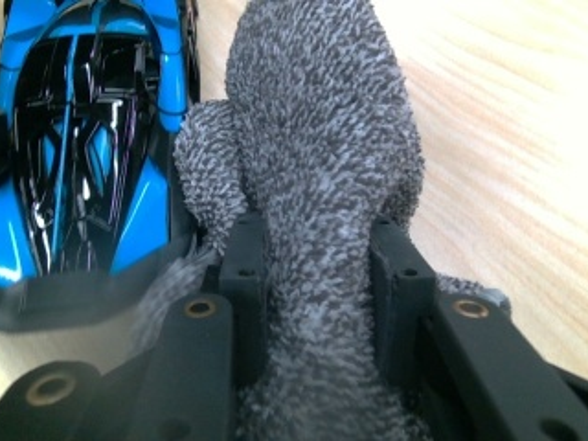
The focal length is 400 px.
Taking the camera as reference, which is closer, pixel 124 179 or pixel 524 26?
pixel 124 179

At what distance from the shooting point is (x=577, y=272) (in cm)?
13.3

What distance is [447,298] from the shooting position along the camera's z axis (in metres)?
0.066

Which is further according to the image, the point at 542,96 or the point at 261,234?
the point at 542,96

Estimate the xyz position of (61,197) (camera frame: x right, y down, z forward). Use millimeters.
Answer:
(-62, -6, 103)

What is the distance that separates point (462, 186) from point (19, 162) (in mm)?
141

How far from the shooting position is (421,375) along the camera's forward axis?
6.5 centimetres

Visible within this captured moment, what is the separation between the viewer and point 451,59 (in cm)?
16.8

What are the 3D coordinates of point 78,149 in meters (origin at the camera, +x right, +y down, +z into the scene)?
(-0.060, -0.020, 0.108)

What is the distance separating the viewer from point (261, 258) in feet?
0.230

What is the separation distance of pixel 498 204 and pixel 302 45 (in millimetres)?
95

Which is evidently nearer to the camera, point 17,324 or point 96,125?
point 17,324

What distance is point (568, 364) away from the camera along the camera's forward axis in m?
0.121

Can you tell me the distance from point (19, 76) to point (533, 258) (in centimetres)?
17.3

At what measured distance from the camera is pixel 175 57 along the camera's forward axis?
5.19 inches

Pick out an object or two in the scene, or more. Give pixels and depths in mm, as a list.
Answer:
- car [87,138]: 109 mm
- bunched grey fleecy cloth [318,138]: 78 mm

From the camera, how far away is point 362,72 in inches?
3.21

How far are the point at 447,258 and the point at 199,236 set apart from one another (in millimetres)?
83
